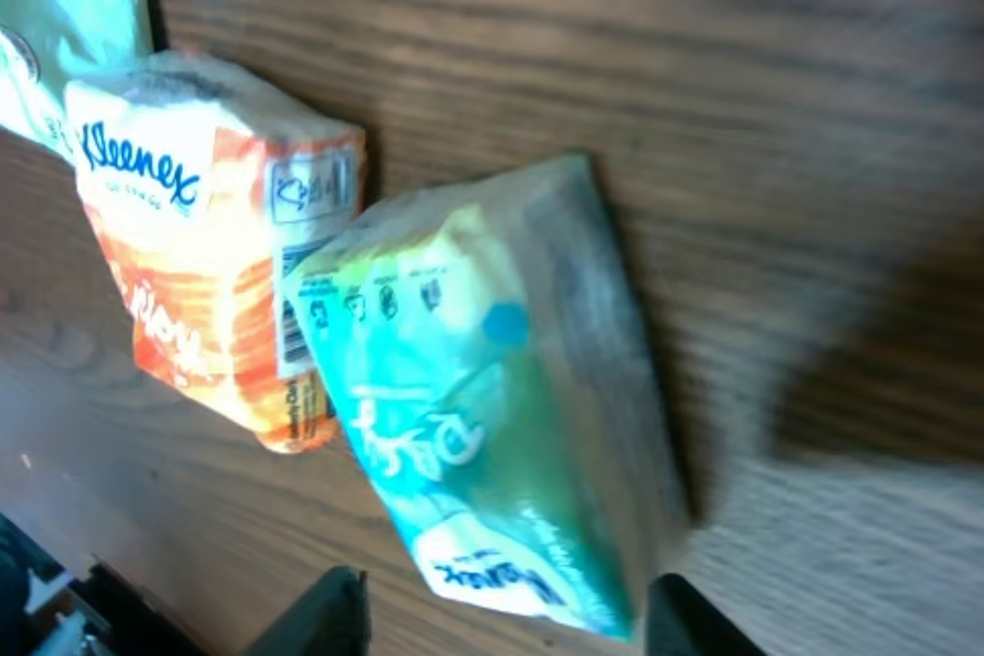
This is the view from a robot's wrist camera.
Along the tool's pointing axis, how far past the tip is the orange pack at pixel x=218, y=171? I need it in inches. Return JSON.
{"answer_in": 1.4}
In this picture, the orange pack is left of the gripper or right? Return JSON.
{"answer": "left"}
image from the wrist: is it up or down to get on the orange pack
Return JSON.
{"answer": "up"}
